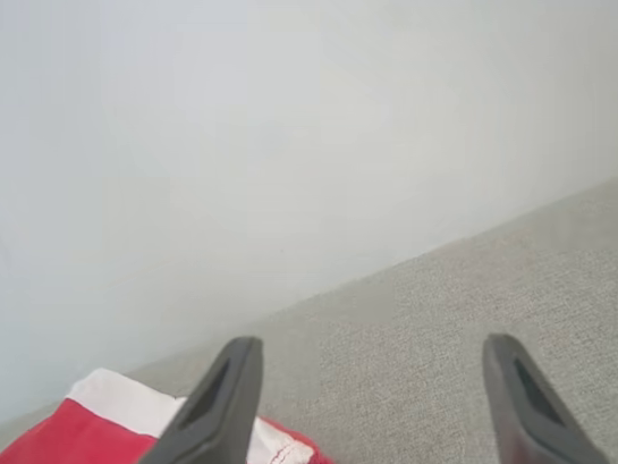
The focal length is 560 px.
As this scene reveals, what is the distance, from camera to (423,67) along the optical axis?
491 millimetres

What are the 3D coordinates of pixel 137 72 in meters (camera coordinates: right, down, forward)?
(-0.146, -0.137, 0.523)

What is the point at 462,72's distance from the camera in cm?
48.8

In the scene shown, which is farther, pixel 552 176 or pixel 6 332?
pixel 6 332

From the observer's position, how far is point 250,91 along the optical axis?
0.52m

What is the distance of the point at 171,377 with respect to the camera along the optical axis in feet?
1.35

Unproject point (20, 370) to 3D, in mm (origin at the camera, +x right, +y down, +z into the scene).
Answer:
(-325, 158, 665)

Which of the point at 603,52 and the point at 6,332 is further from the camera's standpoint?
the point at 6,332

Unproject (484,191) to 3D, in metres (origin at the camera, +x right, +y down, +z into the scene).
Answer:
(0.169, -0.040, 0.526)

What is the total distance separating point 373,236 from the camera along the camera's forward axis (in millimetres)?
558

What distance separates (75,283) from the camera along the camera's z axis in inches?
24.13

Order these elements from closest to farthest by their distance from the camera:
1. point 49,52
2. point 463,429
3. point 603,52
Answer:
1. point 463,429
2. point 603,52
3. point 49,52

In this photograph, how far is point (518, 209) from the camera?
1.737 ft

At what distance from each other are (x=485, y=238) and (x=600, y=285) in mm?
116

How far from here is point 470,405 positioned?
0.785 ft

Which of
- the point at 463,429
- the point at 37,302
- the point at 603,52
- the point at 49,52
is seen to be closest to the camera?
the point at 463,429

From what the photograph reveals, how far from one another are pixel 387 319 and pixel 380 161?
22.4 cm

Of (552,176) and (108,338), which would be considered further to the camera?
(108,338)

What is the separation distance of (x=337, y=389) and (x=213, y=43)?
0.33 meters

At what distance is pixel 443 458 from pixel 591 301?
0.377 feet

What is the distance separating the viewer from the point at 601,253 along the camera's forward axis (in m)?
0.30

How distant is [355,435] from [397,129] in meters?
0.32

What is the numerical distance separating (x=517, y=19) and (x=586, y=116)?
10.7 centimetres
